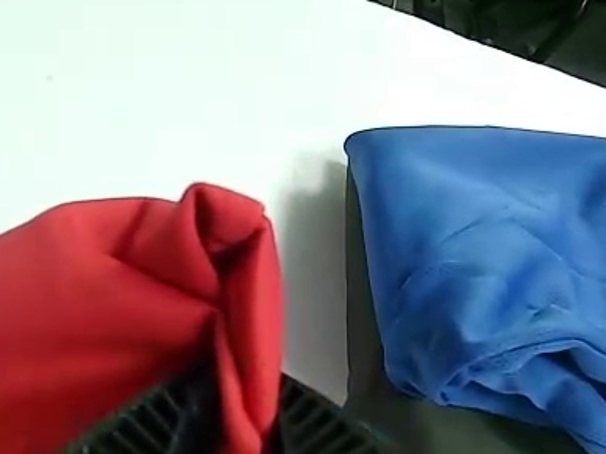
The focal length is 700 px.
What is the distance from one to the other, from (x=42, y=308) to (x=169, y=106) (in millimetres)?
172

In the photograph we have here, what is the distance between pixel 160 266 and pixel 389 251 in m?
0.093

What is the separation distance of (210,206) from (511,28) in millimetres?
2013

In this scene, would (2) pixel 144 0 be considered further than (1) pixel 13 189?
Yes

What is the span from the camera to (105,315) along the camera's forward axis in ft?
0.453

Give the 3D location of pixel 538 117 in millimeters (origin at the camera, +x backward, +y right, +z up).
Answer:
(-378, 122, 56)

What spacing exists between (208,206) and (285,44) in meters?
0.232

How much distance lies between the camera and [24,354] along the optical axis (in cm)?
14.0

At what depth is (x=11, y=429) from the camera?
0.466ft

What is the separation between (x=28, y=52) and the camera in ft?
0.960

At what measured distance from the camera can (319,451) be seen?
0.106 meters

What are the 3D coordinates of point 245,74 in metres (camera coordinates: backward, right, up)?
(-0.327, -0.026, 0.070)

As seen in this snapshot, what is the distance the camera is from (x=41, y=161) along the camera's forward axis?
0.258m

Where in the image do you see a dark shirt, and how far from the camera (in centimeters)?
[433,429], 19.6 centimeters

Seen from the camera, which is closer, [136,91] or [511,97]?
[136,91]

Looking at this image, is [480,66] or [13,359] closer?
[13,359]

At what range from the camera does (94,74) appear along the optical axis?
0.972ft

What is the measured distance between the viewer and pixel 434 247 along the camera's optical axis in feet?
0.681
